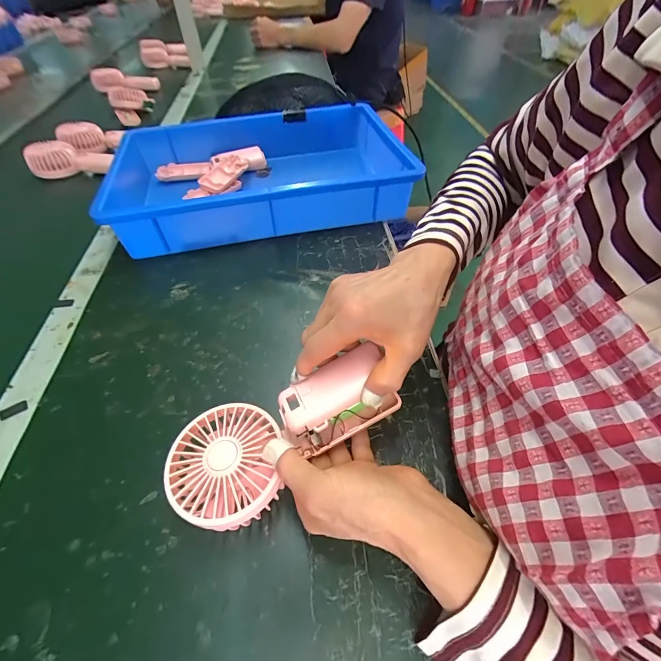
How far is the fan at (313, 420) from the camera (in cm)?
25.9
